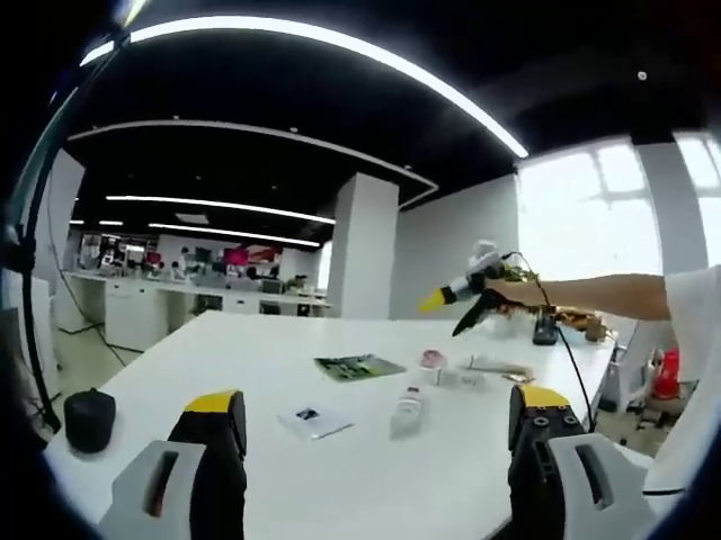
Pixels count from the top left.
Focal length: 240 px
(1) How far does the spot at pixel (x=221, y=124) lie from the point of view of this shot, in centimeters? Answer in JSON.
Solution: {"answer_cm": 187.2}
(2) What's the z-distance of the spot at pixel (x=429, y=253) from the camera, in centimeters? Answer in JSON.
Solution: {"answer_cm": 364.1}
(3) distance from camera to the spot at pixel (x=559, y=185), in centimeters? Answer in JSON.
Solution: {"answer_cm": 183.6}
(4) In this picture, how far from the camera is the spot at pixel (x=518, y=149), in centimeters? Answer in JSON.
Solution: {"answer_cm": 186.3}
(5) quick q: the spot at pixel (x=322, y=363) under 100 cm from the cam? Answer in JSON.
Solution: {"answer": true}
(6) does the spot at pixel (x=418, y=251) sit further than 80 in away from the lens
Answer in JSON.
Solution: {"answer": true}
